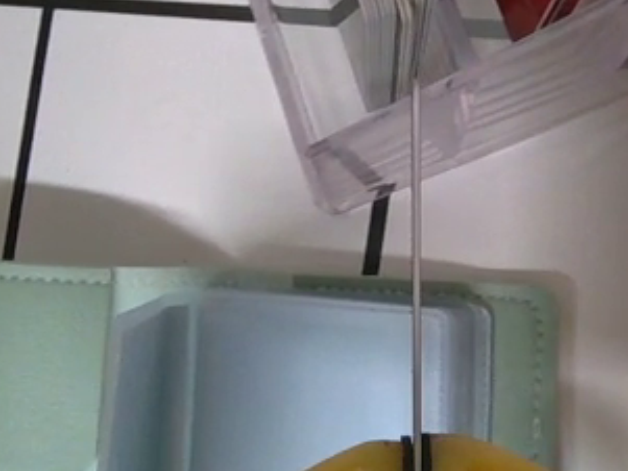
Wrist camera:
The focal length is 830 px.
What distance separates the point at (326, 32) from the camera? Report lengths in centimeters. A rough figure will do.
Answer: The depth is 19 centimeters.
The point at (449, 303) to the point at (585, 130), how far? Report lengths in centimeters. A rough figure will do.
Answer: roughly 5 centimeters
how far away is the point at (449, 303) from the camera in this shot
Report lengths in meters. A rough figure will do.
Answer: Estimated at 0.17 meters.
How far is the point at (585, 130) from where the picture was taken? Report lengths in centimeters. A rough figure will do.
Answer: 16 centimeters or so.
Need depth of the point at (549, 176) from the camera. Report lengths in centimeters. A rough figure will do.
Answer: About 17 centimeters from the camera.
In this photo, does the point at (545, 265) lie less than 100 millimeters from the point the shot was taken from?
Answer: No.
